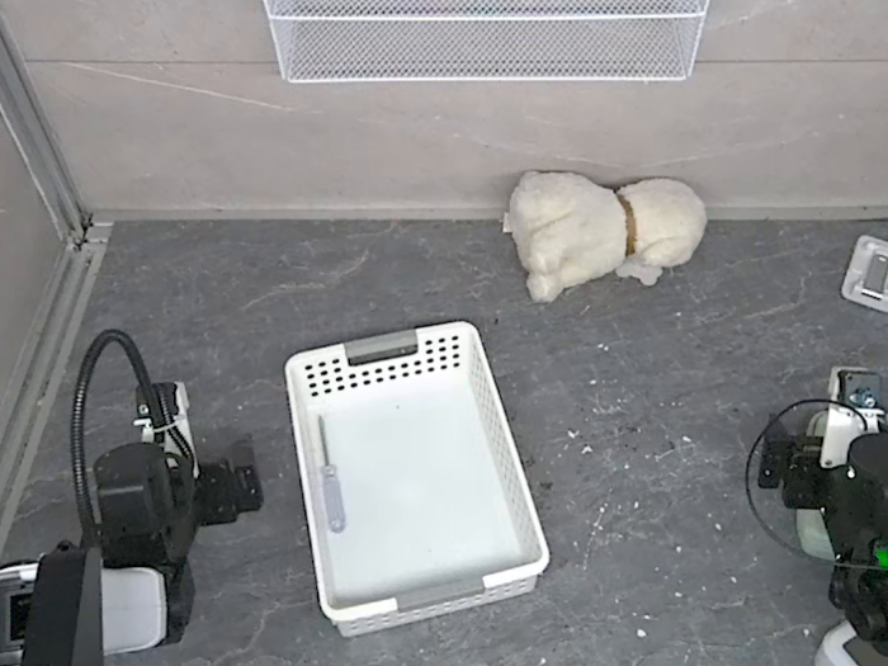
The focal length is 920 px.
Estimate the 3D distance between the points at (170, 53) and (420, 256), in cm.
38.6
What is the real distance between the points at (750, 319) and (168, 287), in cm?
72.6
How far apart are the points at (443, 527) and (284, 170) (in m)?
0.533
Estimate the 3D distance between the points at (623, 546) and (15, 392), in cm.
74.6
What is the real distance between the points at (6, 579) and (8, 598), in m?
0.011
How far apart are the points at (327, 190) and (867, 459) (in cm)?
77.4
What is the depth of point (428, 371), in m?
1.048
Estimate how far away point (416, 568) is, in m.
0.921
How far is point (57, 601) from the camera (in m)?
0.489
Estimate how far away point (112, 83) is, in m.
1.108
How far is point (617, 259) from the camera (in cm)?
112.8
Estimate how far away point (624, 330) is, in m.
1.117
